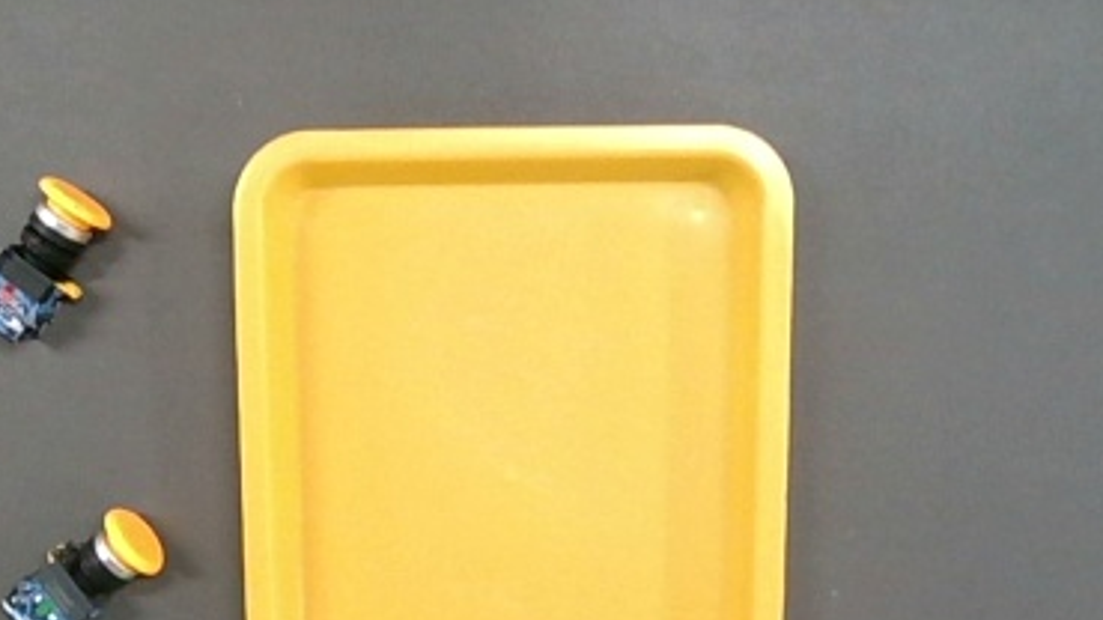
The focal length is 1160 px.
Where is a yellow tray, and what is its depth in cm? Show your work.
Location: (517, 347)
Edge pixels: (242, 464), (785, 464)
Apparent size = 785 - 242 = 543 px
Actual size ≈ 26.7 cm
Distance from the camera = focal length * actual size / apparent size = 1160 * 26.7 / 543 = 57.0 cm
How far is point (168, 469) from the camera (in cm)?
60.0
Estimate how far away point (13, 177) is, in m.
0.584
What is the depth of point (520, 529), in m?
0.592
